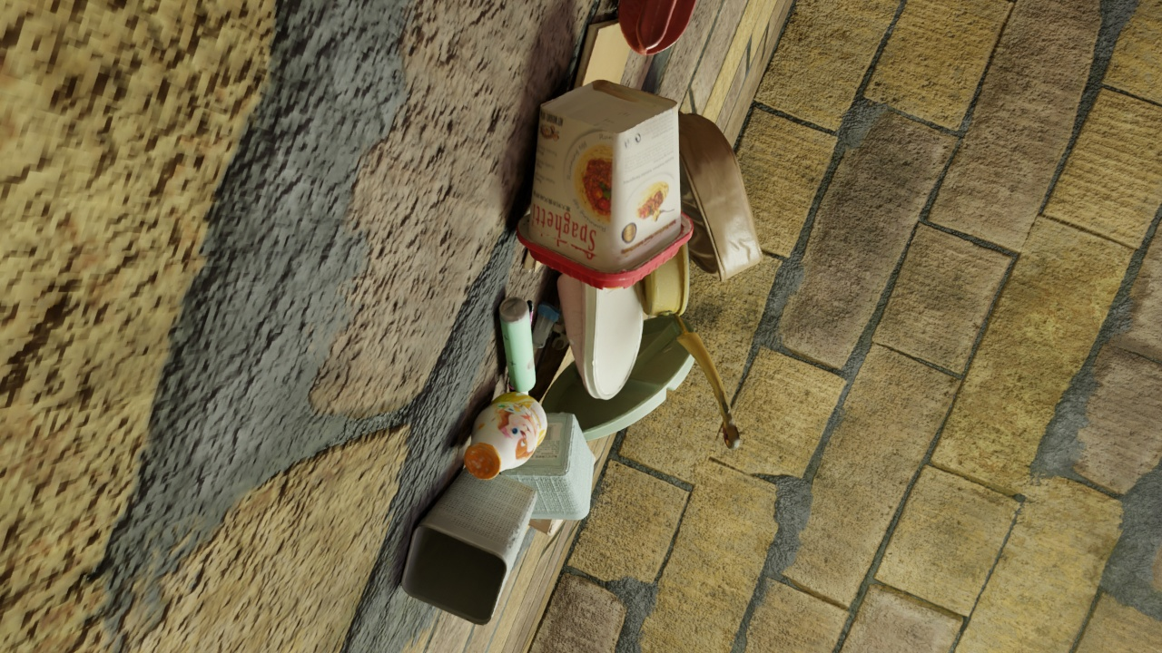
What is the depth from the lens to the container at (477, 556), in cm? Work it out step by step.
Opposite edges: (500, 475), (443, 610)
Actual size across the view ~ 13.9 cm
Size in the image = sqrt((500 - 443)**2 + (610 - 475)**2) = 147 px
Focal length ~ 830 px
Distance from the camera = focal length * actual size / size in the image = 830 * 13.9 / 147 = 78.5 cm
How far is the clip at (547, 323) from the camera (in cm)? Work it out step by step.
Opposite edges: (547, 303), (541, 348)
Actual size across the view ~ 4.8 cm
Size in the image = sqrt((547 - 541)**2 + (348 - 303)**2) = 45 px
Distance from the camera = focal length * actual size / size in the image = 830 * 4.8 / 45 = 88.5 cm
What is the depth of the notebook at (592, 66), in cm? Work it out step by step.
Opposite edges: (607, 20), (539, 267)
Actual size across the view ~ 22.8 cm
Size in the image = sqrt((607 - 539)**2 + (267 - 20)**2) = 256 px
Distance from the camera = focal length * actual size / size in the image = 830 * 22.8 / 256 = 73.9 cm
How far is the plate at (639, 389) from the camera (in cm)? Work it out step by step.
Opposite edges: (543, 408), (680, 330)
Actual size across the view ~ 20.2 cm
Size in the image = sqrt((680 - 543)**2 + (408 - 330)**2) = 158 px
Distance from the camera = focal length * actual size / size in the image = 830 * 20.2 / 158 = 106.1 cm
